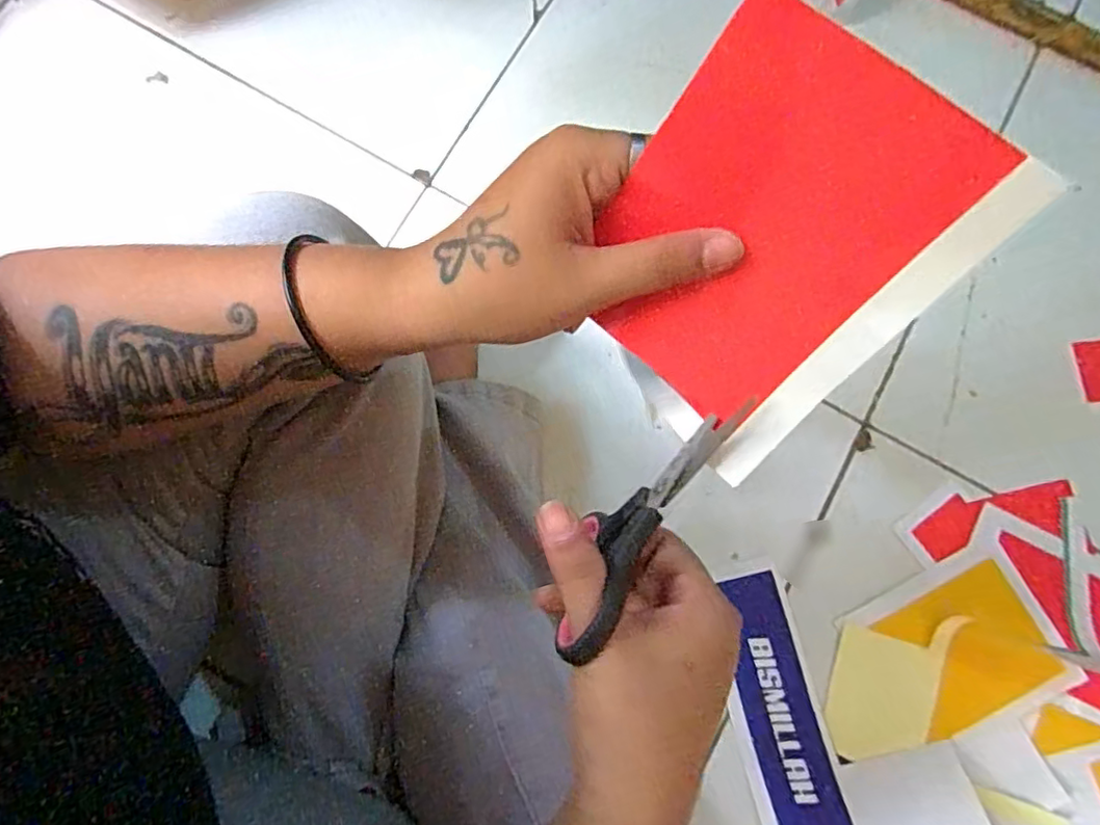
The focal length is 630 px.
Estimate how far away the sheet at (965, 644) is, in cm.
45.2
